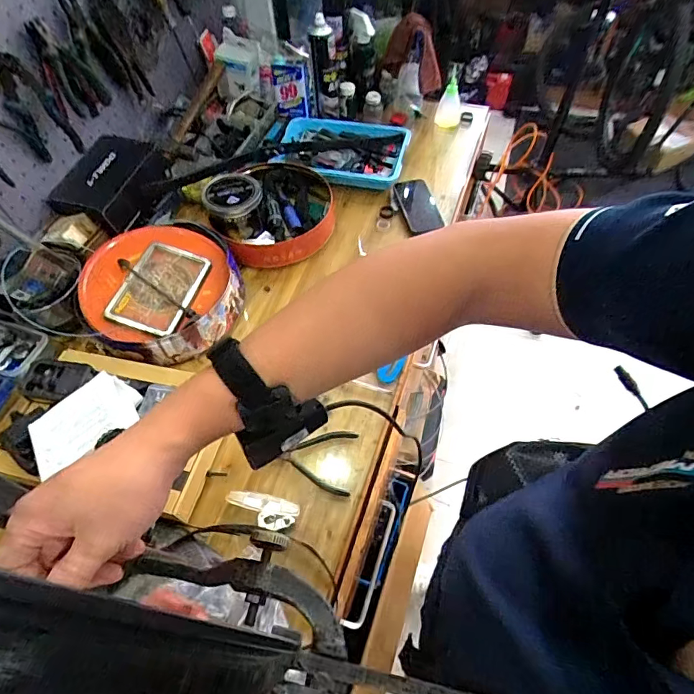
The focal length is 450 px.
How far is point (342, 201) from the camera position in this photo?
110.6 cm

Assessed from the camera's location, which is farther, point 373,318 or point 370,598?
point 370,598

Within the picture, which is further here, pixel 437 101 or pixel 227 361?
pixel 437 101

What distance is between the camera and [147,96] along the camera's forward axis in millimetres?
1057

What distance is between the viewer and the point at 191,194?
1066 mm

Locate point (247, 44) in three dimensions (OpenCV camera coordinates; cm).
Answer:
(-25.9, -78.9, 118.6)

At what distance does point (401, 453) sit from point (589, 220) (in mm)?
969

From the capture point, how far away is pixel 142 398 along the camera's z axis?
2.390 ft

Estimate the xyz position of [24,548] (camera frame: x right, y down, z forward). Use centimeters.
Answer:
(-19.5, 12.2, 27.5)

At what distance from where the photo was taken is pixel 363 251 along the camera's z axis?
3.275 ft

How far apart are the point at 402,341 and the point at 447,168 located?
4.197 feet

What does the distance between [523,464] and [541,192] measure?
2.341 m

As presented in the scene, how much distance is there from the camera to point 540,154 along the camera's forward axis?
222.4cm

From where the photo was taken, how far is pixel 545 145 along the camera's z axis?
7.409 feet

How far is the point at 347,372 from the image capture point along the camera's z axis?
31.7 cm

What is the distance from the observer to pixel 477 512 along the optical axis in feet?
1.439

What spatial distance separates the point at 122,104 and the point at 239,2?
0.472 m

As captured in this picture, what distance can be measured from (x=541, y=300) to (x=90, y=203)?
0.977 metres

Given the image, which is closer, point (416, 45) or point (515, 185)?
point (416, 45)

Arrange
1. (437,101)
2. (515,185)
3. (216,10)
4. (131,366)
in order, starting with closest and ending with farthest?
1. (131,366)
2. (216,10)
3. (437,101)
4. (515,185)

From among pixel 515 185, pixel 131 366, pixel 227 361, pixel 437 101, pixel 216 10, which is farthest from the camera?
pixel 515 185

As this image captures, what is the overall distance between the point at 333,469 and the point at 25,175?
79.1 centimetres

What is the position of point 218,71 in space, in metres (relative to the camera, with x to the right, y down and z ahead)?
(-0.328, -0.703, 1.162)
